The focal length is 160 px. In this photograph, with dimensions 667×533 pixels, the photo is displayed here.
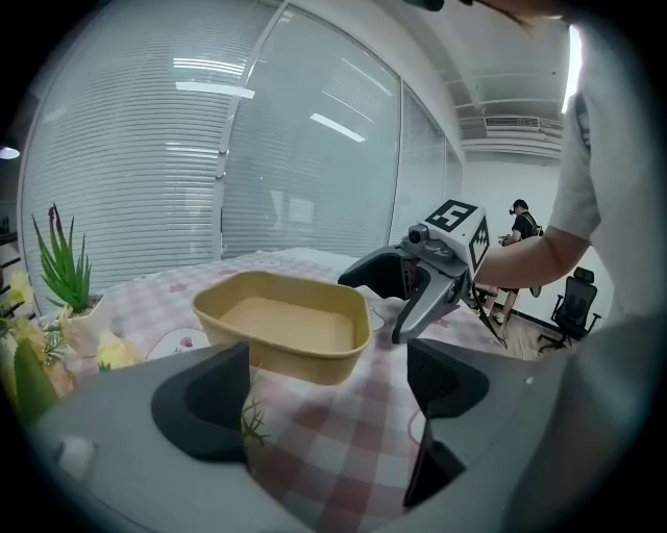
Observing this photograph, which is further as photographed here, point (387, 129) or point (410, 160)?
point (410, 160)

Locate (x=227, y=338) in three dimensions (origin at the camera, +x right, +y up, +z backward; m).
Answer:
(-0.092, -0.065, -0.116)

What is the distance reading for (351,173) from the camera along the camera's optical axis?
811 mm

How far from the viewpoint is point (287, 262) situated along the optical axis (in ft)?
1.43

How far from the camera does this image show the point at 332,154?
711 millimetres

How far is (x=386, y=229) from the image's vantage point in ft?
3.67

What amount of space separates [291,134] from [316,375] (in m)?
0.83

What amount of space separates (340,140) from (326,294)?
0.87 meters

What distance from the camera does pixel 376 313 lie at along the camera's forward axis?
0.23 metres

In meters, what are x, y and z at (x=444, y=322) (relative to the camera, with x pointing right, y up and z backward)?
(0.183, -0.094, -0.220)

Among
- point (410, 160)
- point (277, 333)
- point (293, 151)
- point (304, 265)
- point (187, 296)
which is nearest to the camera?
point (277, 333)

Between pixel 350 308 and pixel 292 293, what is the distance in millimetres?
80

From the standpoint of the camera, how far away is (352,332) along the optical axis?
17.5 centimetres

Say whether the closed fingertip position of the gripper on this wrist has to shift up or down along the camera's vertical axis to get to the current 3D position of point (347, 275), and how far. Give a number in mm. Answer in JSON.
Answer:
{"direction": "up", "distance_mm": 39}

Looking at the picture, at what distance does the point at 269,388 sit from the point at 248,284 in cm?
14.1

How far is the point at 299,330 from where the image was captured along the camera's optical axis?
0.554 feet

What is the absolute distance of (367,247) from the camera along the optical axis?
1.05 metres

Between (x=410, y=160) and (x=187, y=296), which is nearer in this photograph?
(x=187, y=296)

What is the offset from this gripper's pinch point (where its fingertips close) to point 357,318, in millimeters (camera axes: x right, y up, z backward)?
(21, -8, -66)

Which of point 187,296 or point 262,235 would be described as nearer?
point 187,296

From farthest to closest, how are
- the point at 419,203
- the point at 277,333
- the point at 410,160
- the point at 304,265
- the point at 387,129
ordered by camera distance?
the point at 419,203 > the point at 410,160 > the point at 387,129 > the point at 304,265 > the point at 277,333

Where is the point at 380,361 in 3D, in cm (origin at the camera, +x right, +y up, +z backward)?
(4.8, -9.6, -13.9)

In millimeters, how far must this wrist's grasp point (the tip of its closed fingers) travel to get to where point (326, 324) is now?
79

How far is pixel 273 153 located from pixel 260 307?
65.7cm

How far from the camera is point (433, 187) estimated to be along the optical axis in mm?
1453

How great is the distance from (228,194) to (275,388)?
2.139 ft

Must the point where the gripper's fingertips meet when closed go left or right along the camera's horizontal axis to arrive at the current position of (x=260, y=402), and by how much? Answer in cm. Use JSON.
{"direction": "left", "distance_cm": 5.9}
